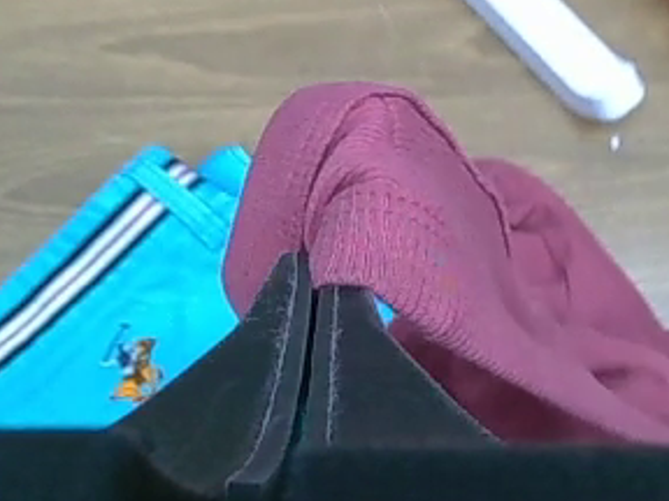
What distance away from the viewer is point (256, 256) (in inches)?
6.51

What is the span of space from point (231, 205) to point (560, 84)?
0.592ft

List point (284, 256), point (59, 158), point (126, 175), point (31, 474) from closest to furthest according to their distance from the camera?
1. point (31, 474)
2. point (284, 256)
3. point (126, 175)
4. point (59, 158)

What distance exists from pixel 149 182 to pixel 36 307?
7.3cm

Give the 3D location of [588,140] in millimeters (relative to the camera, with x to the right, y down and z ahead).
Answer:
(132, -57, 466)

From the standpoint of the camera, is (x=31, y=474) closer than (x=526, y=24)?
Yes

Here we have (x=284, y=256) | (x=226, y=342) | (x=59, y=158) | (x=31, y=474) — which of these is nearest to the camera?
(x=31, y=474)

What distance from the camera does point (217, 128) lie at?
1.509 feet

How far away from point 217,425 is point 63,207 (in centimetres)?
38.7

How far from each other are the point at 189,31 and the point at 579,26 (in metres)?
0.202

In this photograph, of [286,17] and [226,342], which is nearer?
[226,342]

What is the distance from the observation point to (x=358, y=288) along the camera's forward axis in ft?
0.423

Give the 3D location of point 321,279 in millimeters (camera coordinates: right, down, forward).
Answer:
(-2, 4, 134)

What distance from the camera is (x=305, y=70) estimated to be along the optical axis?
0.468 m

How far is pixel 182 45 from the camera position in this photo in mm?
468

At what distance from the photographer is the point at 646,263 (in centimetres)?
45.4

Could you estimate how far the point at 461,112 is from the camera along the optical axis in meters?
0.465

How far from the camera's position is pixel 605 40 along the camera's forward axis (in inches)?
18.79

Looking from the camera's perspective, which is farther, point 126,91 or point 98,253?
point 126,91

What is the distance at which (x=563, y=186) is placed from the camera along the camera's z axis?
1.507ft

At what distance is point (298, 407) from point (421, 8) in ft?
1.370

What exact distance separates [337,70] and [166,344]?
0.166 m

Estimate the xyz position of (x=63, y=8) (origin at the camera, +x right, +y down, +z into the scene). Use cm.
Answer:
(-14.2, -12.7, 47.0)
